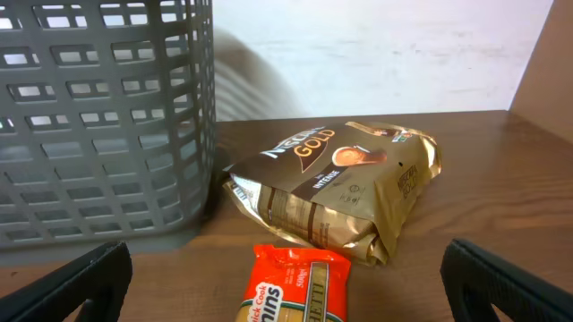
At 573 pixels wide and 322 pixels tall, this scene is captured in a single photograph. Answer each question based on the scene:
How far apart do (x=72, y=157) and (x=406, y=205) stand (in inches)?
12.35

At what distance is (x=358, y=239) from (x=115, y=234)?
0.225 metres

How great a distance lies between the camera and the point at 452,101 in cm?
63.5

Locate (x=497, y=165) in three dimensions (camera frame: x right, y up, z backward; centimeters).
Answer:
(33.7, -0.8, -45.5)

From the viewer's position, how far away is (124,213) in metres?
0.254

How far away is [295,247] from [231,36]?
40.6 centimetres

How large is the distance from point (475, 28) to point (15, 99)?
0.694 meters

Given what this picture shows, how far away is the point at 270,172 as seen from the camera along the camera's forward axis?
0.323 m

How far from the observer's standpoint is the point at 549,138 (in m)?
0.533

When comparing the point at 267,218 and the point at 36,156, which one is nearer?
the point at 36,156

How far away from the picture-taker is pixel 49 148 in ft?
0.698

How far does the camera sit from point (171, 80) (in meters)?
0.227

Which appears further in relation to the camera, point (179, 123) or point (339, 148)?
point (339, 148)

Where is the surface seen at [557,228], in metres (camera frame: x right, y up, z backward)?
(0.320, -0.080, -0.337)

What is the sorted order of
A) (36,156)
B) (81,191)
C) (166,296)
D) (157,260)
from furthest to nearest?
1. (157,260)
2. (166,296)
3. (81,191)
4. (36,156)

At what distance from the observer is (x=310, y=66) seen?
0.575 m

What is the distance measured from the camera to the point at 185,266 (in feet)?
0.978

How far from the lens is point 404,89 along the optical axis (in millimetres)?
613

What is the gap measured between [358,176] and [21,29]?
0.280 metres

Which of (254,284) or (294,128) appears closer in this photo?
(254,284)

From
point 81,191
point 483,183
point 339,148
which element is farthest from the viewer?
point 483,183

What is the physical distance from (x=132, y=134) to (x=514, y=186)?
19.02 inches

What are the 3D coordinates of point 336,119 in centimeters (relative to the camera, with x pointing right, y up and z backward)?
(11.1, 8.6, -61.9)
